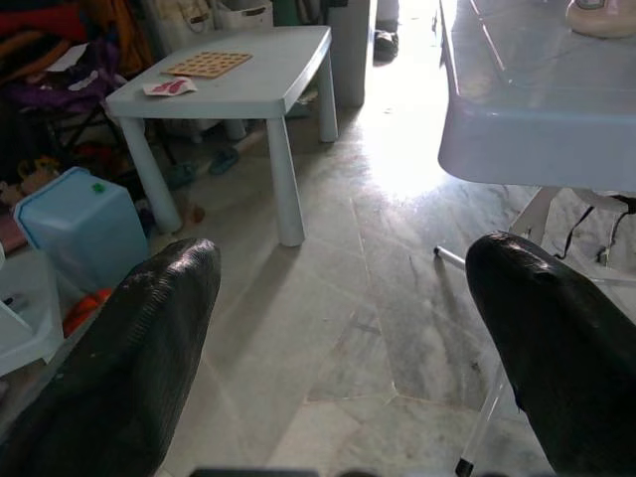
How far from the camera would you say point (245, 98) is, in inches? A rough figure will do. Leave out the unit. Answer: 38
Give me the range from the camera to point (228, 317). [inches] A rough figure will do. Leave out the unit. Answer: 41
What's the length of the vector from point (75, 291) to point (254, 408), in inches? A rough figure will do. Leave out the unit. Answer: 19
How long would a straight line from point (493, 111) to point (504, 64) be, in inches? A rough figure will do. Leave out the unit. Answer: 3
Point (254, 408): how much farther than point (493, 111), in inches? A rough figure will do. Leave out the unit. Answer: 25
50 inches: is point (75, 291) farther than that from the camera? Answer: No
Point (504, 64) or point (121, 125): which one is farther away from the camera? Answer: point (121, 125)
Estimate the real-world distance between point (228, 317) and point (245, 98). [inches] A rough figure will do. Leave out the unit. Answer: 22
